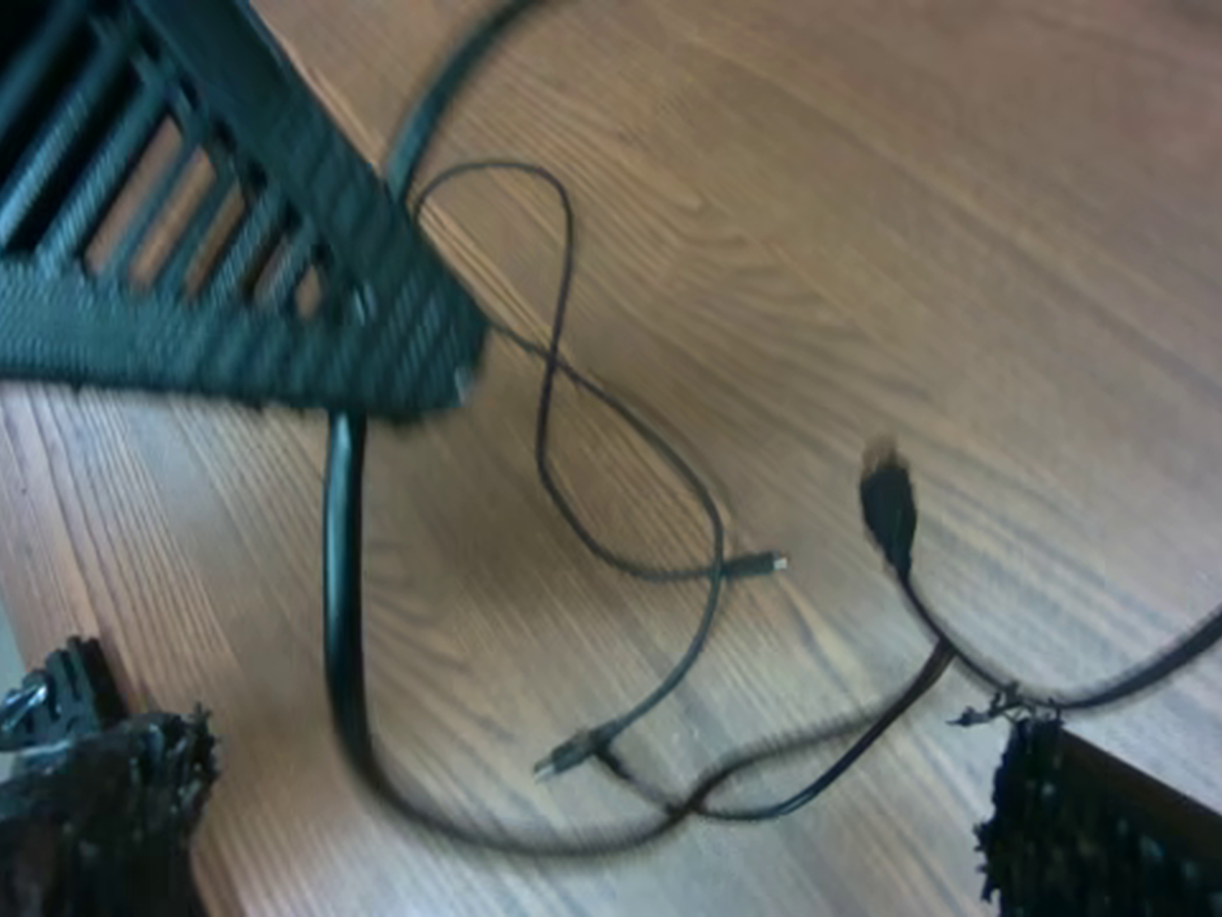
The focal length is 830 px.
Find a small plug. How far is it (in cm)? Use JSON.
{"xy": [884, 482], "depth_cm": 41.9}
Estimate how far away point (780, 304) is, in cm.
47.0
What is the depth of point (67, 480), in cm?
61.3
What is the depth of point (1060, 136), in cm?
44.8
